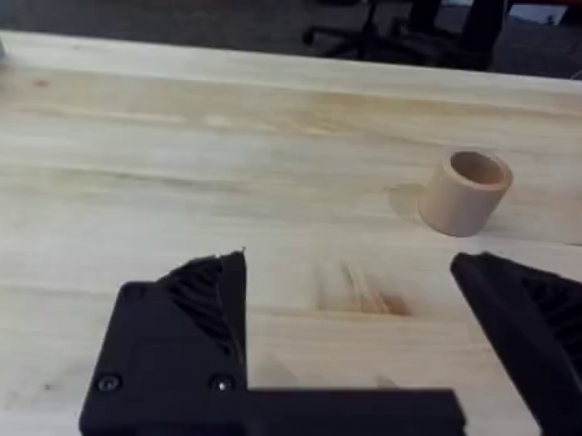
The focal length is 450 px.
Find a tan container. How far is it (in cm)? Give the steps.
Position in the image: (452, 191)
Edge pixels: (439, 230), (488, 155)
Apparent size = sqrt((488 - 439)^2 + (230 - 155)^2) = 90 px
Real size: about 7.7 cm
Depth = focal length * real size / apparent size = 450 * 7.7 / 90 = 38.5 cm
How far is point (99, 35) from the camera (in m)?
2.495
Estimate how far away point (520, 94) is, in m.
0.588
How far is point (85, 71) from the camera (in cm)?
55.4
